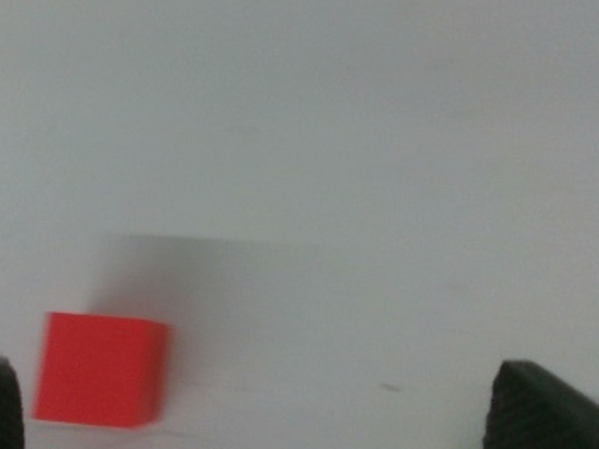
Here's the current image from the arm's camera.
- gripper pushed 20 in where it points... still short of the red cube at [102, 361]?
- no
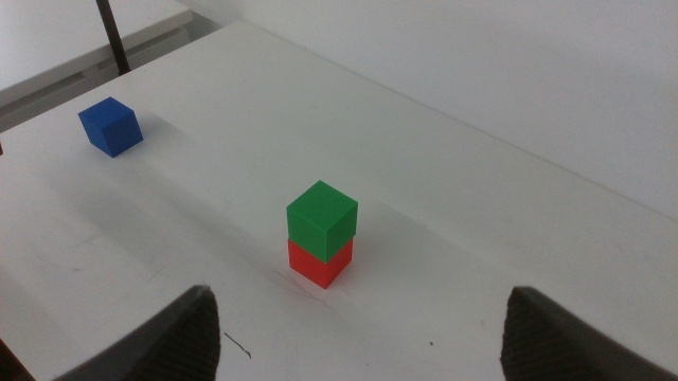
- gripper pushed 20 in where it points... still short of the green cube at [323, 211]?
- no
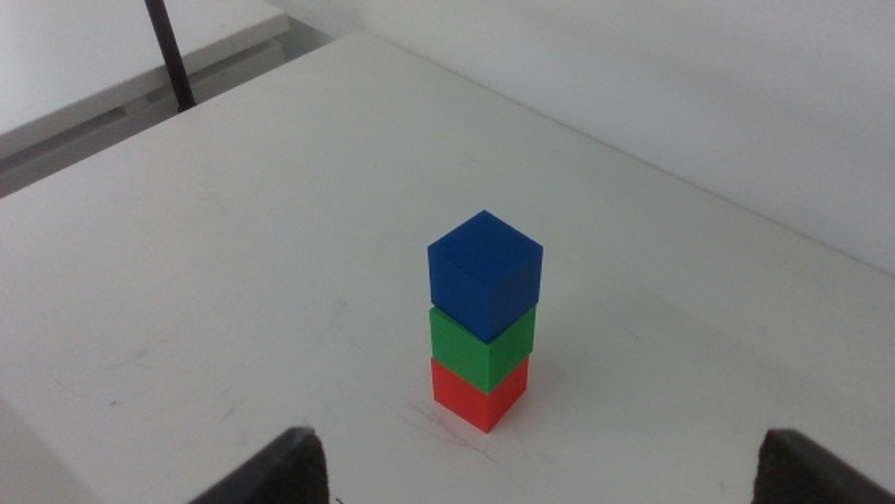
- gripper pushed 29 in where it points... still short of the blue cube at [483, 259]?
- no
